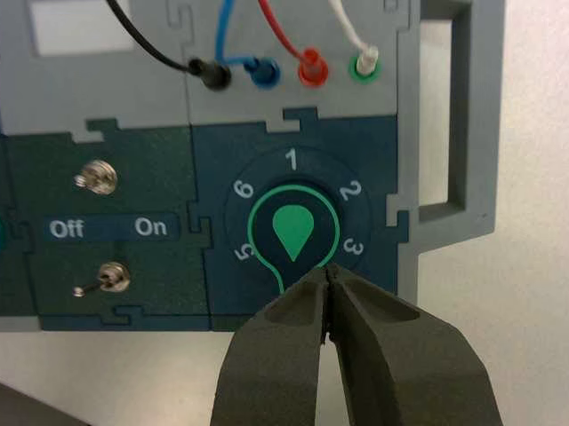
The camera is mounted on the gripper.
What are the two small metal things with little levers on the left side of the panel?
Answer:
They are toggle switches.
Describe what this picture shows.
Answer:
A dark gripper is over a grey and dark panel with a numbered dial, toggle switches, and coloured wires plugged in along the top.
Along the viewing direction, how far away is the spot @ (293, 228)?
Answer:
16.8 centimeters
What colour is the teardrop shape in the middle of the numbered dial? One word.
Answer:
Green
